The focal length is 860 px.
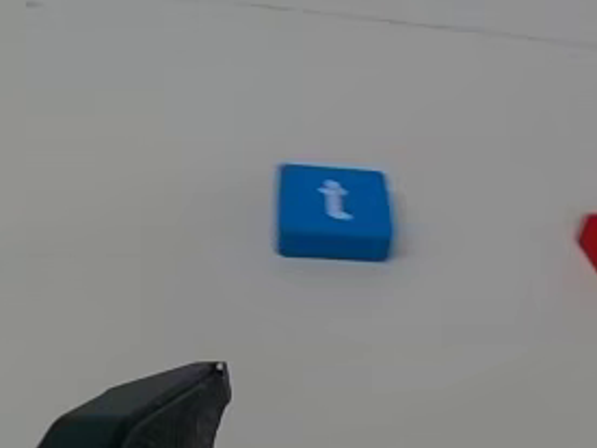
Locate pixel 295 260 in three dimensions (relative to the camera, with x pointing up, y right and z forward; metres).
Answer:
(-0.011, -0.001, 0.247)

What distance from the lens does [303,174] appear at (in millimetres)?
259

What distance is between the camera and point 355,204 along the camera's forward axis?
25.4 centimetres

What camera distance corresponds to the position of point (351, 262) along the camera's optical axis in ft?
0.820

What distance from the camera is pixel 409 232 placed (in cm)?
26.4

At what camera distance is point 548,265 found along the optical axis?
26.1 centimetres

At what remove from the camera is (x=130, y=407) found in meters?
0.083

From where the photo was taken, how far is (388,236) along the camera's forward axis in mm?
245

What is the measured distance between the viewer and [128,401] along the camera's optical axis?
0.085m

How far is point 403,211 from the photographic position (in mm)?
273
